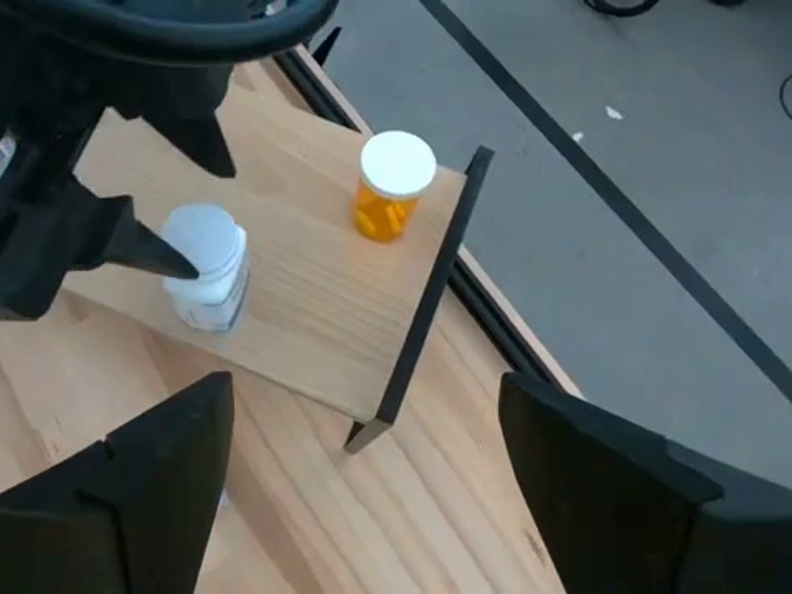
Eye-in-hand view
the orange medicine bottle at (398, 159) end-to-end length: 7.2 cm.
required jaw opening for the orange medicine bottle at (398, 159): 3.7 cm.
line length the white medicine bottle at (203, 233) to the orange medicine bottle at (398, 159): 12.4 cm.
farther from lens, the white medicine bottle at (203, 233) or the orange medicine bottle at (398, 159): The orange medicine bottle.
